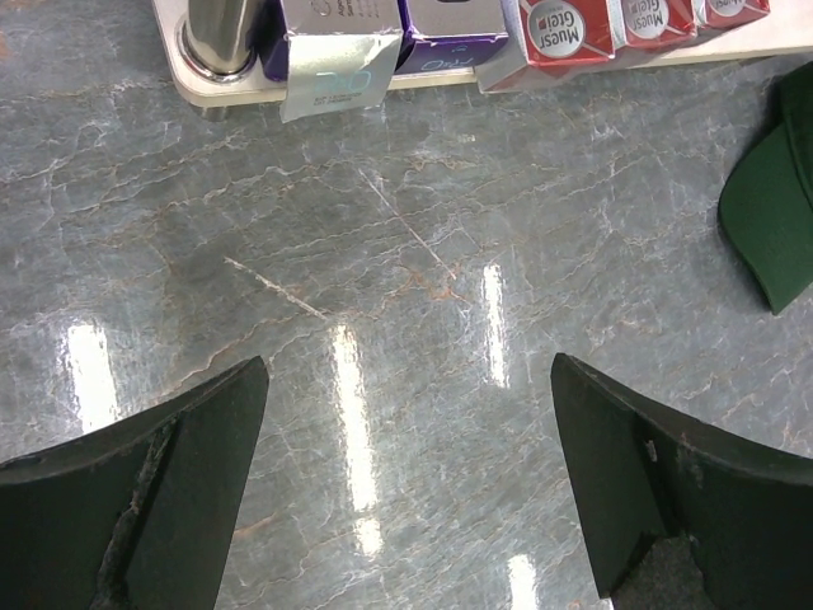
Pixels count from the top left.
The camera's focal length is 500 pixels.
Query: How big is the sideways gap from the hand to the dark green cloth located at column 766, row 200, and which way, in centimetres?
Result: Best guess: 30.7 cm to the right.
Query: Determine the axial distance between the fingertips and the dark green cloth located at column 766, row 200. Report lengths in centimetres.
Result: I'd say 26.2 cm.
